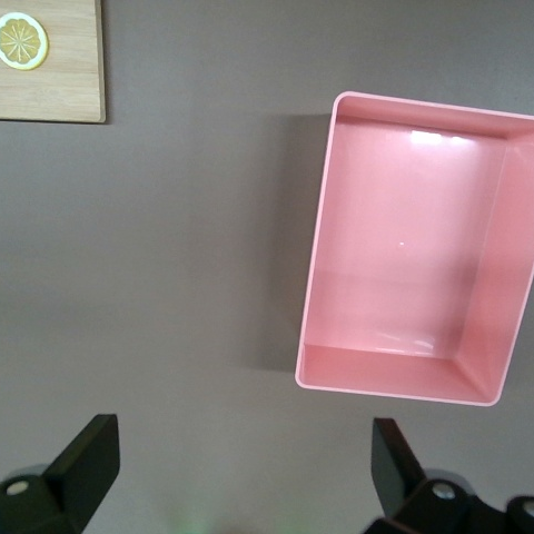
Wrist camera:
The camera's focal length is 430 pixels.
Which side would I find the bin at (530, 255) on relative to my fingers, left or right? right
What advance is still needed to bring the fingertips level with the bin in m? 0.308
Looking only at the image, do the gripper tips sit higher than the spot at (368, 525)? yes
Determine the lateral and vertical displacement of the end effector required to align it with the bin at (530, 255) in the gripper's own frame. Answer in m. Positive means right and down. 0.290, -0.039
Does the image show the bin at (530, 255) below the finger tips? no
